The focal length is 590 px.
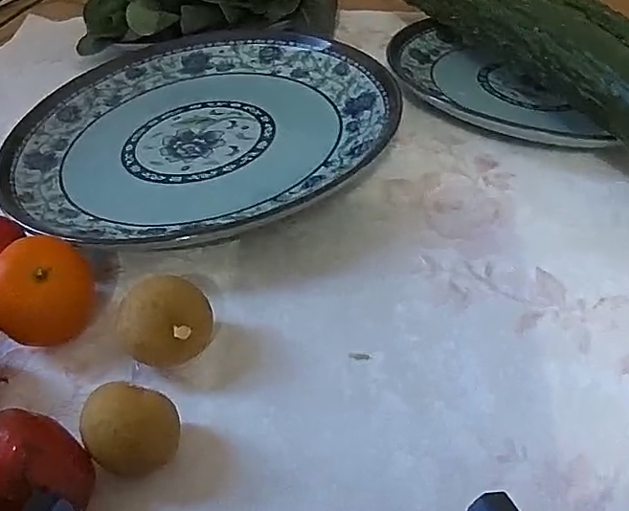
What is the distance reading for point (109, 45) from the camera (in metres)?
0.33

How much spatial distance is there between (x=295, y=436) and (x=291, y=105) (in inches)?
6.55

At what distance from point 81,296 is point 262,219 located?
0.198 feet

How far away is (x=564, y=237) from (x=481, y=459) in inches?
3.75

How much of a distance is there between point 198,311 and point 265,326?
2.4 cm

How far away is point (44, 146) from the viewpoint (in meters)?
0.25

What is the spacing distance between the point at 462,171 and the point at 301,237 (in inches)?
2.88

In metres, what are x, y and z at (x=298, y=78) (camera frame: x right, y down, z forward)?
(-0.007, -0.088, 0.283)

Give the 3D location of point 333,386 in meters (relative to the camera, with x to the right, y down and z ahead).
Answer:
(0.005, 0.035, 0.157)

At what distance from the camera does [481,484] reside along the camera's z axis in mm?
133

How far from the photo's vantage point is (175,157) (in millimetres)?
242

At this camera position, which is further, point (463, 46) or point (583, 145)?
point (463, 46)

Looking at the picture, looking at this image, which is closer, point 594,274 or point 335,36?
point 594,274

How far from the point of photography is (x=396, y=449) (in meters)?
0.14

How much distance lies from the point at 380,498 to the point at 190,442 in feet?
0.17

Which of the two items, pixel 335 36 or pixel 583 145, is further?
pixel 335 36

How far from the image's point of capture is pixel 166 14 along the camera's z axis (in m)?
0.31

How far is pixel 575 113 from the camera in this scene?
255 millimetres

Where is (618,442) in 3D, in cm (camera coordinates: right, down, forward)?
(8.3, 4.7, 13.8)

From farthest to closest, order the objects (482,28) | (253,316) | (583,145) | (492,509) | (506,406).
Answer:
(482,28) > (583,145) > (253,316) > (506,406) > (492,509)

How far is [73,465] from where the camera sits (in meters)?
0.12

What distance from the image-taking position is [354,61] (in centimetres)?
27.0

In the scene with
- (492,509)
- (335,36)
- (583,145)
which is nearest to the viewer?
(492,509)
